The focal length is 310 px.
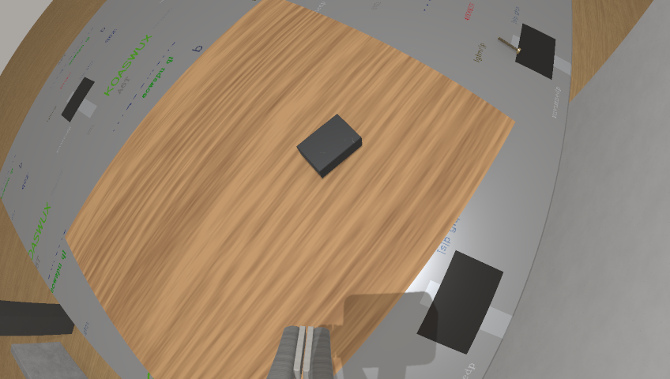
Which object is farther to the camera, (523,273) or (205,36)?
(205,36)

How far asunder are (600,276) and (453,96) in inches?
22.74

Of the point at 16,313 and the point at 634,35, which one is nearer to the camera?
the point at 634,35

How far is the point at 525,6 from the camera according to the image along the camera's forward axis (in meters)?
0.228

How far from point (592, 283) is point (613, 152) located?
0.338m

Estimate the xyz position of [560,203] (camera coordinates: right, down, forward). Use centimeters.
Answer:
(69.7, 4.3, 78.2)

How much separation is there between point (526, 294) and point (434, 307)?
2.679ft

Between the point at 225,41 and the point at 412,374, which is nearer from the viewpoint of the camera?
the point at 412,374

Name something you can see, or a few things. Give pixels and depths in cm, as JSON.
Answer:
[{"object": "block", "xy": [329, 145], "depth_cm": 19.4}, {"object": "bolt", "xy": [510, 45], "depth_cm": 21.2}]

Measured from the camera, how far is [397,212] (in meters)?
0.190

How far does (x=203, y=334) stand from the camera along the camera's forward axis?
7.14 inches

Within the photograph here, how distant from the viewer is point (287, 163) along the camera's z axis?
20.8 centimetres

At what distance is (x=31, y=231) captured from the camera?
0.231m

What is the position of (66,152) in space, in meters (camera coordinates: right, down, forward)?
(-0.295, -0.040, 0.250)

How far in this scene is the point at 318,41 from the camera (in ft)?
0.777

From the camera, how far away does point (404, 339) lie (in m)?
0.168

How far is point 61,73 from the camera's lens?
30.1 centimetres

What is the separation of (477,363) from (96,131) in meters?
0.383
